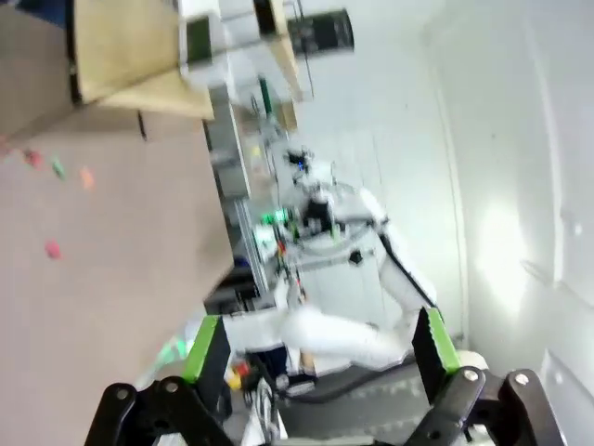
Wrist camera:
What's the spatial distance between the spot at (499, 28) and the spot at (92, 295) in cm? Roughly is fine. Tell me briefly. 269 centimetres or so.
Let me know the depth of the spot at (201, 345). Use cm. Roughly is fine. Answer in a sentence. That's 12 centimetres.
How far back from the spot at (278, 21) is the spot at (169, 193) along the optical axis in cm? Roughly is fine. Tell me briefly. 51 centimetres behind.
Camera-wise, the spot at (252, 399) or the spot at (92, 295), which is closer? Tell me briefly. The spot at (92, 295).
